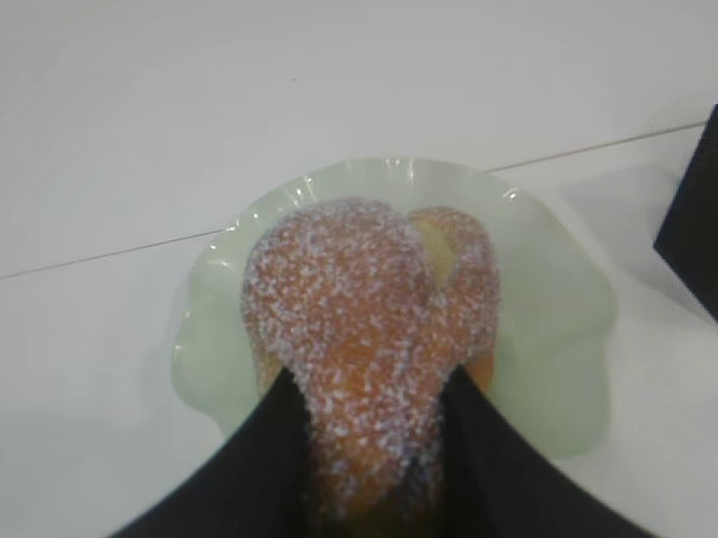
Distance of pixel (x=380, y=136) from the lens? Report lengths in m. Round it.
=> 0.46 meters
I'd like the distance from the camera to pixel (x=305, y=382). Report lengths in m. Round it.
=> 0.10 meters
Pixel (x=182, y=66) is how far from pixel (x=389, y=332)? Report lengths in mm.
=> 516 millimeters
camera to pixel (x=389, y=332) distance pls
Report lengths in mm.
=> 91 millimeters
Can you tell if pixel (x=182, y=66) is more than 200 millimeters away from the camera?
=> yes
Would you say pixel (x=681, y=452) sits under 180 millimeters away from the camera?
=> no
